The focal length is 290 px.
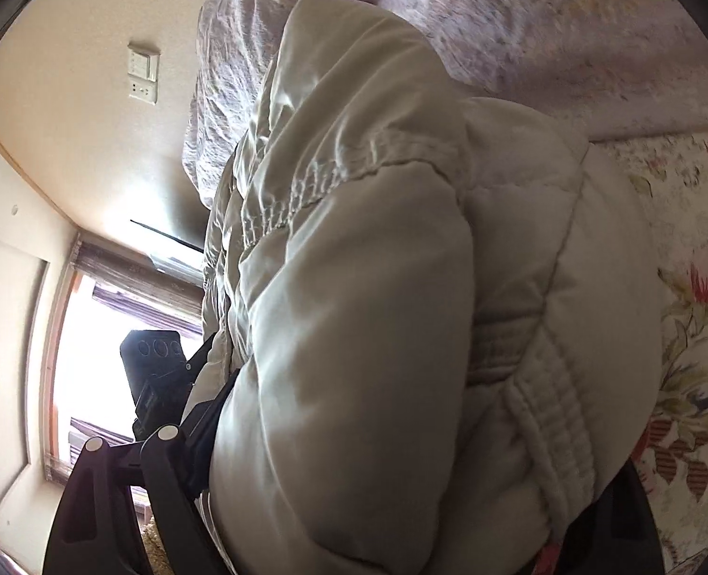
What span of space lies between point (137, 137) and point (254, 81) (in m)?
0.68

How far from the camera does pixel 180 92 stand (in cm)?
42.9

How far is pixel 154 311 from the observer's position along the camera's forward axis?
284.5 centimetres

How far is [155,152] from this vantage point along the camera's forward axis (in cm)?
66.4

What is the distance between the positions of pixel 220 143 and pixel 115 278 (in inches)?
136.33

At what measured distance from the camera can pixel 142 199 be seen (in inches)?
41.03

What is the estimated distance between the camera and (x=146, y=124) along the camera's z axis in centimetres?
53.2

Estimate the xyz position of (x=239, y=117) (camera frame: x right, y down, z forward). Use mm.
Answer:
(-142, -213, 299)

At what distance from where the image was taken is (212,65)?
24.0cm

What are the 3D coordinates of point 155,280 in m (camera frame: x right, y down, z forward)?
(-2.284, -0.089, 2.797)

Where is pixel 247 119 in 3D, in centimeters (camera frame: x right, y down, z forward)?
(-12.7, -20.3, 29.1)

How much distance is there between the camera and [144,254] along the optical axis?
271.9 cm

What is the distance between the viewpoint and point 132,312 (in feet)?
9.01

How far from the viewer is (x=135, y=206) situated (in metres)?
1.14
